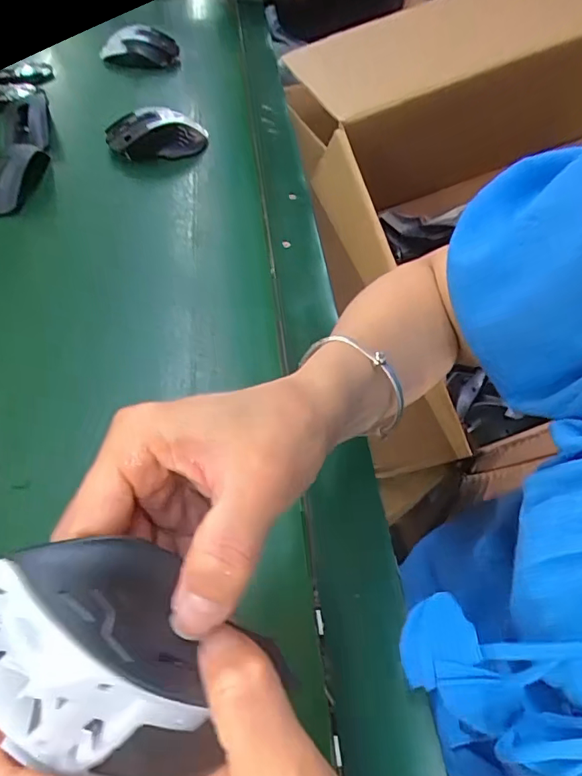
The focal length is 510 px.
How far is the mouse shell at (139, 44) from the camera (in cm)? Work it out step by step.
Edge pixels: (100, 50), (179, 55)
Actual size ≈ 11.9 cm
Size in the image = √((179 - 100)² + (55 - 50)²) = 79 px
Distance from the camera = focal length · actual size / size in the image = 510 · 11.9 / 79 = 76.8 cm
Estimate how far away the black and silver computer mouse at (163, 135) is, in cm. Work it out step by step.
Edge pixels: (105, 138), (208, 133)
Actual size ≈ 12.1 cm
Size in the image = √((208 - 105)² + (138 - 133)²) = 103 px
Distance from the camera = focal length · actual size / size in the image = 510 · 12.1 / 103 = 59.9 cm
